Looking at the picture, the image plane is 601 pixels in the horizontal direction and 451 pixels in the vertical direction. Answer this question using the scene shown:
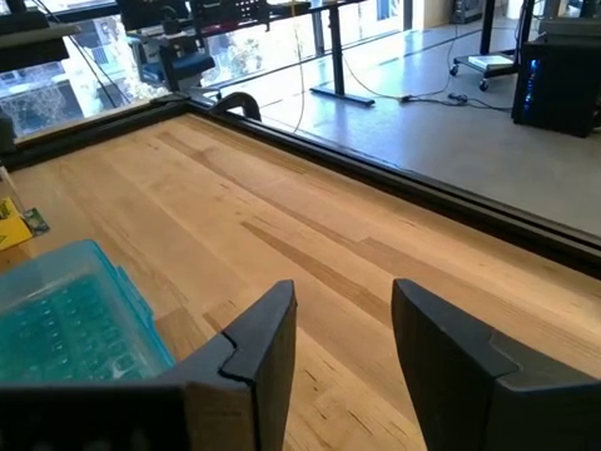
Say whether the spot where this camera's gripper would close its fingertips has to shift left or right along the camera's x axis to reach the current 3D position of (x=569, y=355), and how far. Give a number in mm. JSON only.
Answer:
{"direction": "right", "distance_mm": 159}

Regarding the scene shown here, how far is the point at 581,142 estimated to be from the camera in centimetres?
231.7

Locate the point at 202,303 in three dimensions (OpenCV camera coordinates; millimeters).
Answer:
(-80, 64, 336)

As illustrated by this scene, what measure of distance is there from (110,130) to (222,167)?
290 millimetres

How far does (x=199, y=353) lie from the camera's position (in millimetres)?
66

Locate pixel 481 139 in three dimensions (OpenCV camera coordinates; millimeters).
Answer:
(1127, -534, 2498)

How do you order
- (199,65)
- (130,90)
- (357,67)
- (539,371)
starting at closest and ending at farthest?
(539,371), (199,65), (130,90), (357,67)

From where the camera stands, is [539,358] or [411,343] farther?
[411,343]

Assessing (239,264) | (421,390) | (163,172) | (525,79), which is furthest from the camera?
(525,79)

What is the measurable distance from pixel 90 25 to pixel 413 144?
273.0 centimetres

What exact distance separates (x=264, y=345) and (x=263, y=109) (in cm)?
354.6

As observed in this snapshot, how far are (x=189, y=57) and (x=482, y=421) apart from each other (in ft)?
11.524

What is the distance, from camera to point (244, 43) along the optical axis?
11.565 ft

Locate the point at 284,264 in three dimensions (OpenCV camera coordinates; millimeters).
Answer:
(-14, 35, 365)

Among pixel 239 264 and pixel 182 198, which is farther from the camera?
pixel 182 198

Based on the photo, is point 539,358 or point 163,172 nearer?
point 539,358

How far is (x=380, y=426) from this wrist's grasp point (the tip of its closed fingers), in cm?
16.1

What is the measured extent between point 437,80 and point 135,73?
2589mm

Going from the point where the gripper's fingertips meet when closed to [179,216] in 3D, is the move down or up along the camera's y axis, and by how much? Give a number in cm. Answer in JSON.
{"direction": "up", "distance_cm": 2.9}

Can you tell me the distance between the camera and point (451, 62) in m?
3.919

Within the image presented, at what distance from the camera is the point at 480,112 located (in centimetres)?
285.7

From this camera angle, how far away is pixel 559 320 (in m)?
0.278

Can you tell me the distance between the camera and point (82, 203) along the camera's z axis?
1.681 ft

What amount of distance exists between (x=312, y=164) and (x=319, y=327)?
0.273 metres

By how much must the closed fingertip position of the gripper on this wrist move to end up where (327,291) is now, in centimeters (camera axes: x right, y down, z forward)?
(0.8, 3.5, 22.2)

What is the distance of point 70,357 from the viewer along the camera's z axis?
0.300m

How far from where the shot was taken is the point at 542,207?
1.837 m
